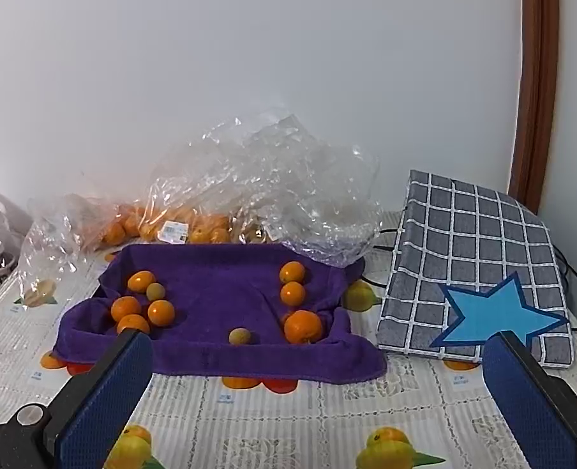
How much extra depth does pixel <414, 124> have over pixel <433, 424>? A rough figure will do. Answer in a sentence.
Depth difference is 0.34 m.
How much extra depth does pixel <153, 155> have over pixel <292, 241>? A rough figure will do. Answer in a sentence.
Depth difference is 0.14 m.
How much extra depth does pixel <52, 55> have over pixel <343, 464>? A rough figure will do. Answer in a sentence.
Depth difference is 0.31 m.
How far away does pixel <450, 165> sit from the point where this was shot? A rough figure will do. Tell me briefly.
0.70 m.
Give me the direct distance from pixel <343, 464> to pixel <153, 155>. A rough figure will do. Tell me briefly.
0.62 m
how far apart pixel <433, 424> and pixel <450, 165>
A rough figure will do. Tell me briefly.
Somewhere around 0.52 m.
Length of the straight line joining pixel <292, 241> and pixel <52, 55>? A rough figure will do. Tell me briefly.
Straight line: 0.59 m.
